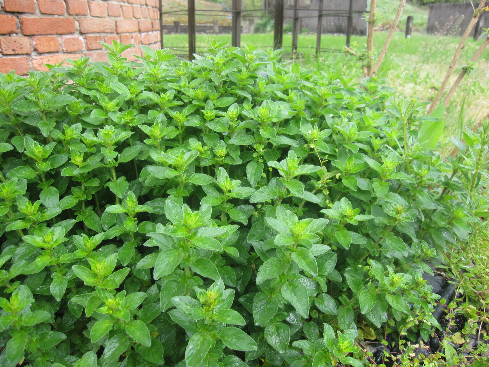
[INFO] the weathered brick at (47,25) length estimate: 0.19 meters.
[INFO] true distance the weathered brick at (47,25) to the green leaf at (432,128): 1.35 meters.
[INFO] nearest pick (the weathered brick at (47,25), the green leaf at (432,128)): The green leaf.
